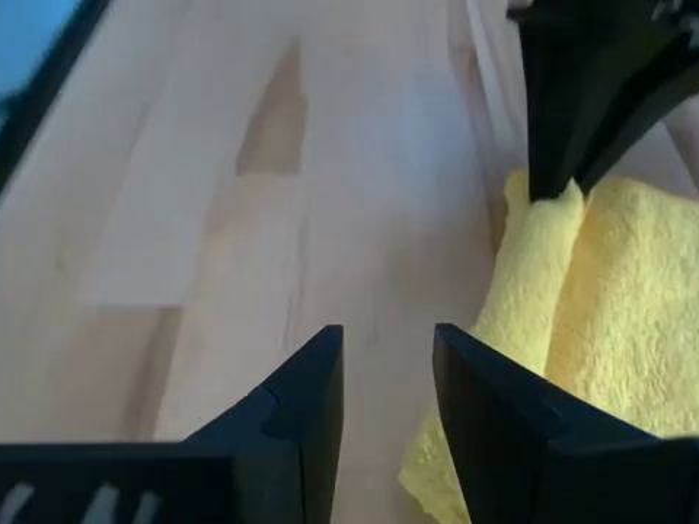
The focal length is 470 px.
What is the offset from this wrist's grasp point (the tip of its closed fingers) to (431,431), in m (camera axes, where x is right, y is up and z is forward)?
(0.016, -0.034, 0.037)

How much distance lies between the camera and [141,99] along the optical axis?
24.1cm

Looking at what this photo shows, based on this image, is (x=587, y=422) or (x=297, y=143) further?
(x=297, y=143)

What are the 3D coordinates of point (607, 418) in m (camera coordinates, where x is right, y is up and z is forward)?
(0.035, -0.021, 0.063)

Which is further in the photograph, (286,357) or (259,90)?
(259,90)

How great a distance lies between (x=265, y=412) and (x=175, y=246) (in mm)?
142

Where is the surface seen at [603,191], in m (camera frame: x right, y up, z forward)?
(0.112, 0.031, 0.207)

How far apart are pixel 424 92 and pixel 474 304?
126 millimetres

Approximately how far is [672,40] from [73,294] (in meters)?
0.240

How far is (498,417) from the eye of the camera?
0.070m

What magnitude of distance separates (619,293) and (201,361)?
0.159 metres

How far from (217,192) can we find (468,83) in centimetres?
14.5

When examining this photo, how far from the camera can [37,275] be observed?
0.183 meters

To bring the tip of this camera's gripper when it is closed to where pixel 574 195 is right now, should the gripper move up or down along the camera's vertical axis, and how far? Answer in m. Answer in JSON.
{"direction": "up", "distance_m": 0.046}

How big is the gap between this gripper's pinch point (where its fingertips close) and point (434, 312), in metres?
0.072

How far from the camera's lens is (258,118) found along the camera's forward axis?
0.234 meters

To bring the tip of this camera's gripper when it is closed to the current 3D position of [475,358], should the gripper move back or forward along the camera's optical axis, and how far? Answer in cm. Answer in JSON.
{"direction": "back", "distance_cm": 2.5}

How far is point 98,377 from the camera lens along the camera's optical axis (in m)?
0.161

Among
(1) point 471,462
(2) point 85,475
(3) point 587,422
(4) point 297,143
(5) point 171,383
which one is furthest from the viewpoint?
(4) point 297,143

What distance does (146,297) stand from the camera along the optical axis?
17.8 centimetres

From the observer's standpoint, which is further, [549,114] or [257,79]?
[257,79]

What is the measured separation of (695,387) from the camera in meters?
0.162

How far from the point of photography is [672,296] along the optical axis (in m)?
0.181

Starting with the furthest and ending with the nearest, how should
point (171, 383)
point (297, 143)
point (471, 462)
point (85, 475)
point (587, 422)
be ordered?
1. point (297, 143)
2. point (171, 383)
3. point (471, 462)
4. point (587, 422)
5. point (85, 475)

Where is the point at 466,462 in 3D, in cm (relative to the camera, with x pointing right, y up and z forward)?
(2.1, -3.6, 8.4)

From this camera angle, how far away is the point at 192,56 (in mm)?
262

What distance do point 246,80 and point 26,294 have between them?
0.486 feet
